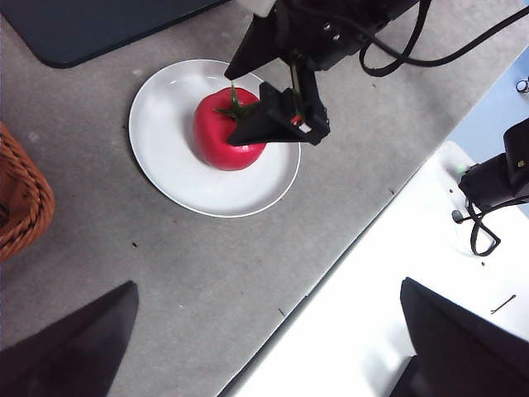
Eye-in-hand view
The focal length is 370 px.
Prompt: How far ahead of the fingertips, in the direction they point, is the brown wicker basket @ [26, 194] (meters)?
Response: 0.158

Prompt: vertical offset, wrist-cam image, gripper line to the glossy red tomato
(in meters)
Response: 0.009 up

Prompt: Compute the displacement from the fingertips to the plate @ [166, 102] in the end-effector frame. (in meters)
Response: 0.114 to the left; 0.026 up; 0.313 forward

Prompt: Tell me how far into the scene the glossy red tomato sits, measured from the camera. (in meters)
Response: 0.361

Prompt: So is the glossy red tomato left of the fingers, or right of them?
Response: left

Prompt: For the next grasp on the brown wicker basket, shift left or shift right?
Response: left

